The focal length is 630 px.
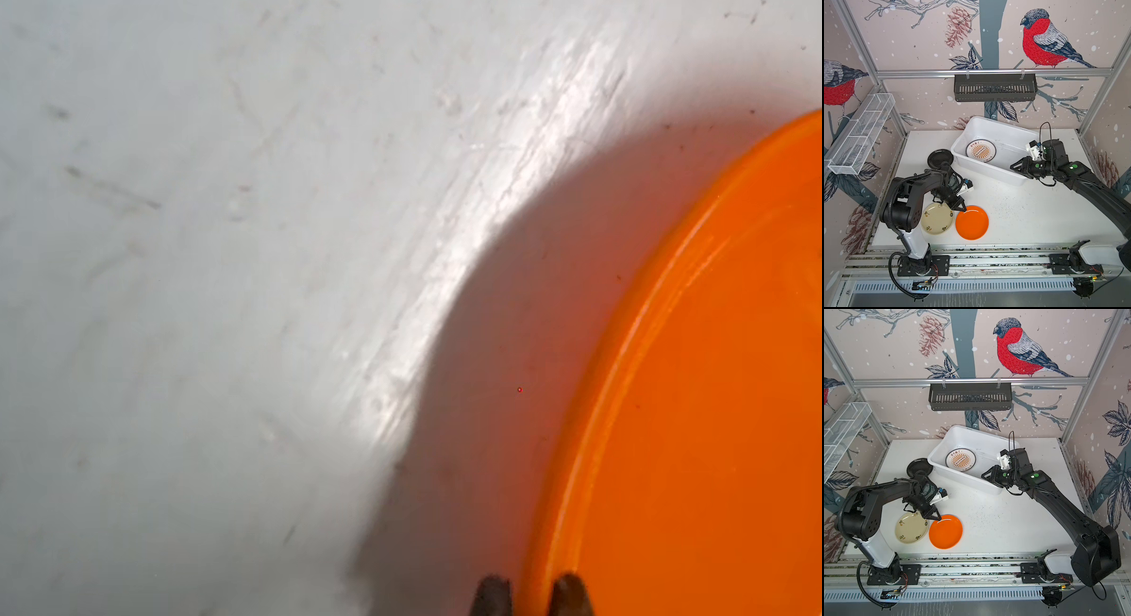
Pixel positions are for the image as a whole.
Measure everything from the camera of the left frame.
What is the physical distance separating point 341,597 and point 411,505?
0.048 feet

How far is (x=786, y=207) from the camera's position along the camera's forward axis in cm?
11.2

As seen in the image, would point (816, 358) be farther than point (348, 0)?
Yes

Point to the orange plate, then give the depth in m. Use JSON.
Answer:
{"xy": [800, 453], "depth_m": 0.127}

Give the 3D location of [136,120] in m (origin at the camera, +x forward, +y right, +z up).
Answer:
(0.075, -0.029, 0.020)

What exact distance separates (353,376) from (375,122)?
0.032 metres

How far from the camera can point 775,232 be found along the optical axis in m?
0.112

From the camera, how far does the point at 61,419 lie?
79 mm

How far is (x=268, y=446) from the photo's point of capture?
0.088 meters

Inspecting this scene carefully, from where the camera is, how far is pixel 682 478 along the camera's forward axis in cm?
11.4

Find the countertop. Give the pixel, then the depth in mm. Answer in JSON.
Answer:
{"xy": [116, 80], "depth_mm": 73}

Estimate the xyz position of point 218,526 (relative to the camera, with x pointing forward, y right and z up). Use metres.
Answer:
(0.088, -0.023, -0.025)

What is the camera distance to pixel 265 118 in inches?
3.12

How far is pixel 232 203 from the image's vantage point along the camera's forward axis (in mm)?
80

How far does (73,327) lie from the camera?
7.7 centimetres

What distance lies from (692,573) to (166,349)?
0.326 ft

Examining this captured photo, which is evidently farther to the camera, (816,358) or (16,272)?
(816,358)

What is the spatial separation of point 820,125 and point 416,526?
0.304 feet

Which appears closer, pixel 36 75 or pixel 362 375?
pixel 36 75
